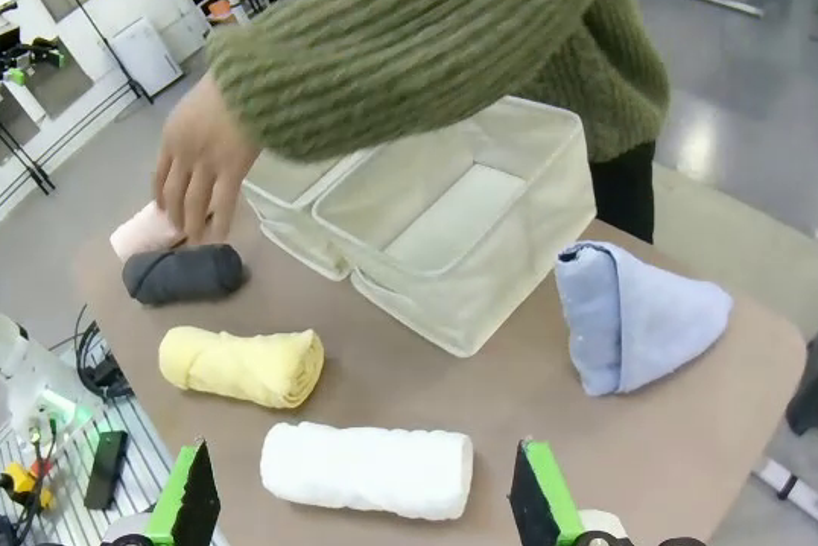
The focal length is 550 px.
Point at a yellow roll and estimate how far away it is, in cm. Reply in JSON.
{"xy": [271, 370], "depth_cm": 60.8}
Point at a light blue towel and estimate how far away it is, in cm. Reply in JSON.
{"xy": [640, 320], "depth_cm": 44.3}
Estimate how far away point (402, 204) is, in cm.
73.8
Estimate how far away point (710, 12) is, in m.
2.252
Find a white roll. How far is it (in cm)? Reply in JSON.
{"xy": [414, 475], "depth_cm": 47.2}
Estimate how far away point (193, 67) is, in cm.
397.0
